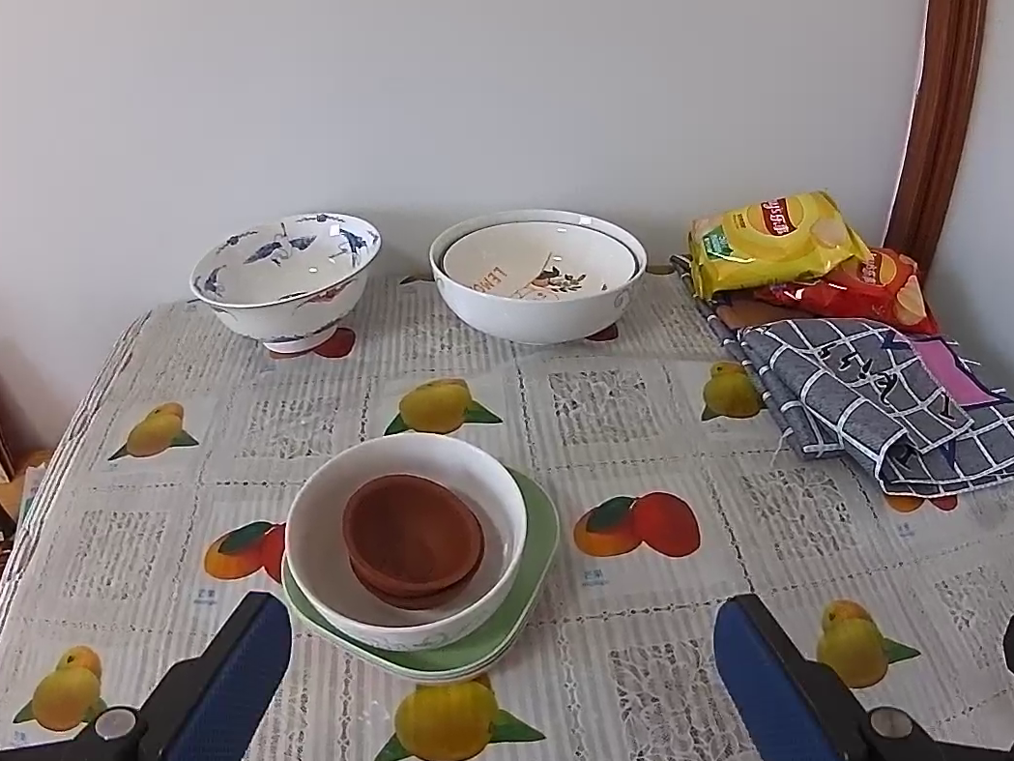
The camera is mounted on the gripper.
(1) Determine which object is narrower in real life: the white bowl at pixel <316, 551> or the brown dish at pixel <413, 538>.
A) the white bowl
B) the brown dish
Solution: B
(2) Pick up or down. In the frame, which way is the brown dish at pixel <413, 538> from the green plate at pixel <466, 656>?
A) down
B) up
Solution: B
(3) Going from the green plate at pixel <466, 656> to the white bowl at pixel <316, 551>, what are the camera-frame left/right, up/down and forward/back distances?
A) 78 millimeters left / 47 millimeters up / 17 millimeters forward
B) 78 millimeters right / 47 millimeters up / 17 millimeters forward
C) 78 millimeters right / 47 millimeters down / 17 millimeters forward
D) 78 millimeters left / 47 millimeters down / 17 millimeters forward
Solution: A
